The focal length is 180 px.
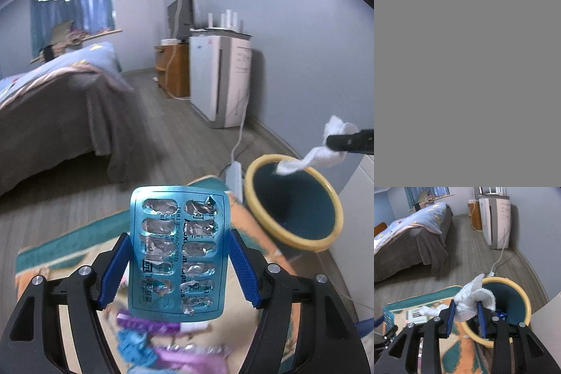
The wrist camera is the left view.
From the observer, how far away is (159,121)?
109.7 centimetres

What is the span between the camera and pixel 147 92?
62.64 inches

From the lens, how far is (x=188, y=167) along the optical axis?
77.4 cm

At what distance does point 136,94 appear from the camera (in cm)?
156.4

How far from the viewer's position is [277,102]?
763 mm

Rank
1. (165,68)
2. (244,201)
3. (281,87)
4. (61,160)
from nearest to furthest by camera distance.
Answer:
(244,201) < (61,160) < (281,87) < (165,68)

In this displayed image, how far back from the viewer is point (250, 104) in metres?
0.99

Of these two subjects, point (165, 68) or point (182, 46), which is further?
point (165, 68)

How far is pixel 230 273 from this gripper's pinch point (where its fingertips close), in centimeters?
17.3

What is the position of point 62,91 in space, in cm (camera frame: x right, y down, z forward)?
(-43.3, -34.2, 44.2)

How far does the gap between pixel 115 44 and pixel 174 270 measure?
10.544 feet

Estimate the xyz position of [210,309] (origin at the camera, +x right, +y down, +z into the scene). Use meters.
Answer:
(0.017, 0.082, 0.098)

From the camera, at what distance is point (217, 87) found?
0.84m

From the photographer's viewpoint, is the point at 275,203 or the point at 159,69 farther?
the point at 159,69

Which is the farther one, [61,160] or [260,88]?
[260,88]

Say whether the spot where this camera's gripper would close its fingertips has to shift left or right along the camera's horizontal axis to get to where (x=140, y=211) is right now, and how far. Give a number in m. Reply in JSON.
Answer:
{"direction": "left", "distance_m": 0.025}

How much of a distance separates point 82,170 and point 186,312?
86.6 centimetres

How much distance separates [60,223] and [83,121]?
0.41m

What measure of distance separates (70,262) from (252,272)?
31.3 cm

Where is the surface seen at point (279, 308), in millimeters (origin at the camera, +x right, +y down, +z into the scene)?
(35, 45, 48)

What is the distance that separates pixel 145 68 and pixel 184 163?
8.722 ft

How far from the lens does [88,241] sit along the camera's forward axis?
276 mm

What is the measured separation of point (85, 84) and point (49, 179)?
1.850ft

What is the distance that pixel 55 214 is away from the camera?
1.925ft

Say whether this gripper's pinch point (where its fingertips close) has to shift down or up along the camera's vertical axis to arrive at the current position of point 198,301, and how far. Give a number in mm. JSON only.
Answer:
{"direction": "down", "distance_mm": 38}

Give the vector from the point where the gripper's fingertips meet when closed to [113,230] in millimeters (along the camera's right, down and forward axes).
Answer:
(-127, 42, 163)

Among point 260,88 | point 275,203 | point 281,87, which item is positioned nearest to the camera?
point 275,203
